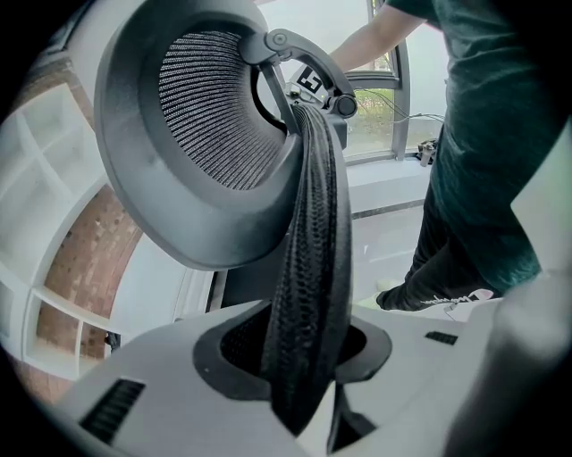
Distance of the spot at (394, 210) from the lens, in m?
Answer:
1.079 m.
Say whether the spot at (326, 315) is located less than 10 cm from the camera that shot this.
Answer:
Yep.
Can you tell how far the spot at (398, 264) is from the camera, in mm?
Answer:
900 mm.
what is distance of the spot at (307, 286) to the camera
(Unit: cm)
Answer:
6.9 cm.
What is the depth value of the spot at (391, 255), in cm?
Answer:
95.7 cm.
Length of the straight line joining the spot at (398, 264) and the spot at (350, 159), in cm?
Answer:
100.2 cm.
